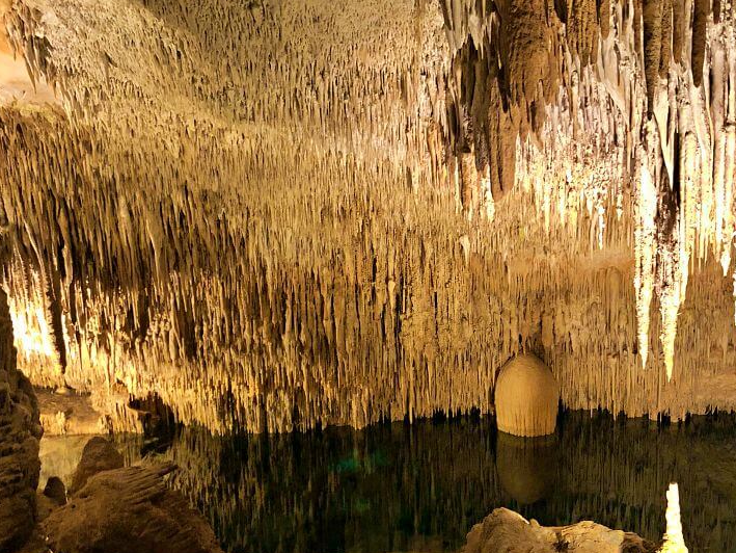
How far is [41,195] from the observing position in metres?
8.26

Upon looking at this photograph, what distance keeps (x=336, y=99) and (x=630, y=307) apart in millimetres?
7812

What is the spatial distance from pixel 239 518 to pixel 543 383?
5736mm

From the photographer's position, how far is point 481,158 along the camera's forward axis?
4.89 m

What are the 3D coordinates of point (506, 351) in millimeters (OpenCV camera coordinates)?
(2563, 1395, 11645)

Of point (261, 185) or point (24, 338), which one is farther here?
point (24, 338)

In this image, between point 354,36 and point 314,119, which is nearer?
point 354,36

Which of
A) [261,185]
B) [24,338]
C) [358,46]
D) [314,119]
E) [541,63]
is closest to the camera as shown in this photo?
[541,63]

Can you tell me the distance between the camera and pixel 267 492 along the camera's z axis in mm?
8931

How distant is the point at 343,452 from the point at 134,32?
7.39 metres

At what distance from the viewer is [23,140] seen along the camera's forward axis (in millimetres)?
7292

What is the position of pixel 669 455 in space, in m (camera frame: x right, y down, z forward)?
(4.87, 2.89, 9.83)

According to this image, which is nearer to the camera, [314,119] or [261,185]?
[314,119]

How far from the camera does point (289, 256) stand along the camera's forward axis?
9.73m

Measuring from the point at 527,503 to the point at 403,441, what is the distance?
284 centimetres

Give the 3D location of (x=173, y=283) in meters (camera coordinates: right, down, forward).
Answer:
(-2.83, 0.12, 9.77)

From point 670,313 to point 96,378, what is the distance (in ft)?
27.6

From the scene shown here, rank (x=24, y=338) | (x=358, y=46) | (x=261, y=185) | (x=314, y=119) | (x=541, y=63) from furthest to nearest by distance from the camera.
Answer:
(x=24, y=338) > (x=261, y=185) > (x=314, y=119) > (x=358, y=46) > (x=541, y=63)

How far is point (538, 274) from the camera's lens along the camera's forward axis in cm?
1112

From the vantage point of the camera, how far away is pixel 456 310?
36.7 feet

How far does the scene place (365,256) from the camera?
398 inches

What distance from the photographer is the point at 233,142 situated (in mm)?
6829

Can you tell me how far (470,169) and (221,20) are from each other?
7.55 ft
